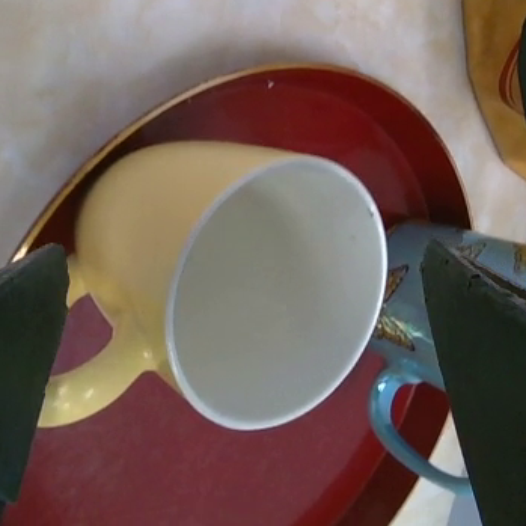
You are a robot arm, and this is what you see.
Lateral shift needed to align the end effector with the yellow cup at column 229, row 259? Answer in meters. 0.009 m left
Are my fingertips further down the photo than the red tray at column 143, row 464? no
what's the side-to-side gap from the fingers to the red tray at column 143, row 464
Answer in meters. 0.051 m left
